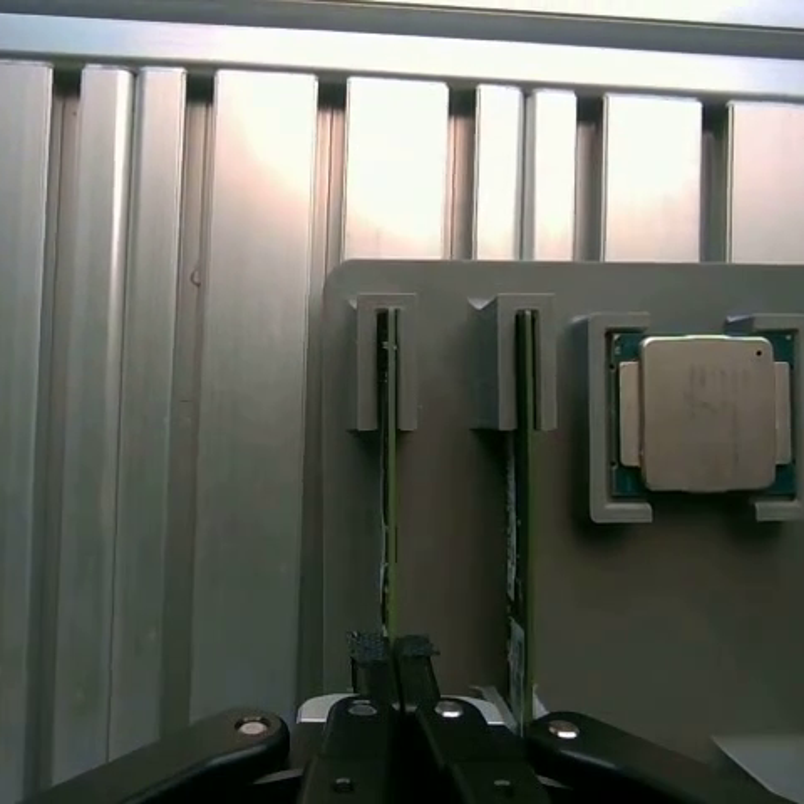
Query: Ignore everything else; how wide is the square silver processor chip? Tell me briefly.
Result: It measures about 3.8 centimeters.
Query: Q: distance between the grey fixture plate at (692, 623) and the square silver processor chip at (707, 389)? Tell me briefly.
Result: About 7.0 centimeters.
